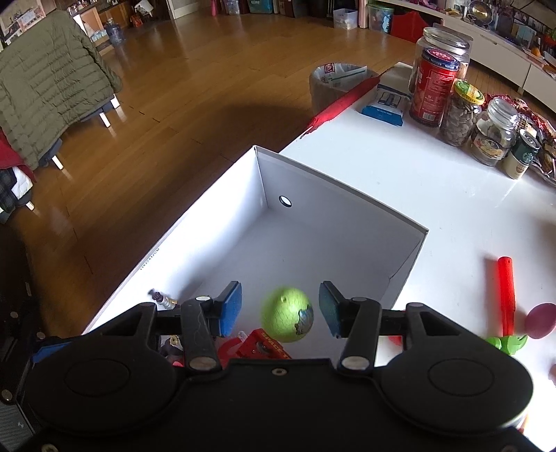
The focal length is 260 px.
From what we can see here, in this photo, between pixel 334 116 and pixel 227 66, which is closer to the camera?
pixel 334 116

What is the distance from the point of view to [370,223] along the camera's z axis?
24.4 cm

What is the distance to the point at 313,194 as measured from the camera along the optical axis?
27.5 cm

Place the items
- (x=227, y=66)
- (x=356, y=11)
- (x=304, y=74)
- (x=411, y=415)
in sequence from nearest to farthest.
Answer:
(x=411, y=415) < (x=304, y=74) < (x=227, y=66) < (x=356, y=11)

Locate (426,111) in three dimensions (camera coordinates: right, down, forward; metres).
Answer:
(0.292, -0.233, 0.424)

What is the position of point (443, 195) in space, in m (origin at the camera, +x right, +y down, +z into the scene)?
(0.261, -0.052, 0.357)

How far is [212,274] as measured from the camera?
0.323 meters

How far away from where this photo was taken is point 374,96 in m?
0.504

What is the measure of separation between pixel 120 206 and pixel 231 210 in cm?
74.4

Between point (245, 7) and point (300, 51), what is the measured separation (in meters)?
1.760

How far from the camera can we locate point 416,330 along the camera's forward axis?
6.8cm

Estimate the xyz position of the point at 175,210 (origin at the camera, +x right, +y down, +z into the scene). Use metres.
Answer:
(-0.335, -0.056, 0.774)

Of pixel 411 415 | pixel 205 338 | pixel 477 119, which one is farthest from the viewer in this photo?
pixel 477 119

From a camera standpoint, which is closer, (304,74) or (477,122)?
(477,122)

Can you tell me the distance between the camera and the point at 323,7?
1.789 metres

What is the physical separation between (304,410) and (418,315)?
0.055 meters

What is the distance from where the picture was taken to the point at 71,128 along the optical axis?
1273mm

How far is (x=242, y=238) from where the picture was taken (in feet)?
1.134

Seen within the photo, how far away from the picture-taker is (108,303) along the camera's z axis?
0.641 ft

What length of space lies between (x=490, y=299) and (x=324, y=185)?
0.285m

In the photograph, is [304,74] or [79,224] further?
[304,74]

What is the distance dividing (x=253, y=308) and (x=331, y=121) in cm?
37.3

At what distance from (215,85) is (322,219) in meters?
1.222
